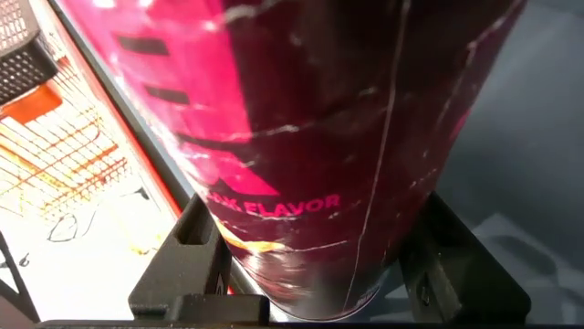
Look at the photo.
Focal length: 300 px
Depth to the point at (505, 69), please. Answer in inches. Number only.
8
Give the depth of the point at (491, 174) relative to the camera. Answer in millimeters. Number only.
175
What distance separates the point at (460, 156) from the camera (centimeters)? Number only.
18
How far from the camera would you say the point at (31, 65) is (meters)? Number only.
0.46
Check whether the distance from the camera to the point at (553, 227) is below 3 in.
No
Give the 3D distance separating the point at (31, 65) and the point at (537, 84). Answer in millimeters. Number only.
636
